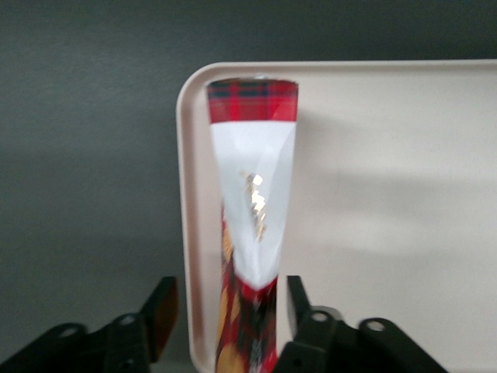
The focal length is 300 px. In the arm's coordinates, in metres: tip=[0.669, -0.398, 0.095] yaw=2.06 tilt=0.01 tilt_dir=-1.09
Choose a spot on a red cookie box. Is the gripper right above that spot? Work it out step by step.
Red cookie box: pixel (252, 202)
Spot straight below the gripper: (228, 287)
Gap right in the picture ≈ 0.013 m
Gap up in the picture ≈ 0.051 m
Picture right, in the arm's axes = (cos(yaw), sin(yaw)) = (cos(2.06), sin(2.06)) = (-0.470, 0.883)
Picture up, in the arm's axes = (-sin(yaw), cos(yaw)) = (-0.883, -0.470)
Move = gap right × picture right + gap up × picture up = 0.013 × (-0.470, 0.883) + 0.051 × (-0.883, -0.470) = (-0.051, -0.012) m
Target = tip + move = (0.669, -0.398) + (-0.051, -0.012) = (0.618, -0.410) m
Length of the move = √((-0.051)² + (-0.012)²) = 0.052 m
Lined up (within 0.02 m)? 0.052 ≥ 0.02, so no
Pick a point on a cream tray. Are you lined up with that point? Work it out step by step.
Cream tray: pixel (388, 195)
Spot straight below the gripper: (228, 287)
Gap right in the picture ≈ 0.122 m
Gap up in the picture ≈ 0.034 m
Picture right, in the arm's axes = (cos(yaw), sin(yaw)) = (cos(2.06), sin(2.06)) = (-0.470, 0.883)
Picture up, in the arm's axes = (-sin(yaw), cos(yaw)) = (-0.883, -0.470)
Move = gap right × picture right + gap up × picture up = 0.122 × (-0.470, 0.883) + 0.034 × (-0.883, -0.470) = (-0.087, 0.092) m
Target = tip + move = (0.669, -0.398) + (-0.087, 0.092) = (0.582, -0.306) m
Length of the move = √((-0.087)² + 0.092²) = 0.127 m
Lined up (within 0.02 m)? 0.127 ≥ 0.02, so no
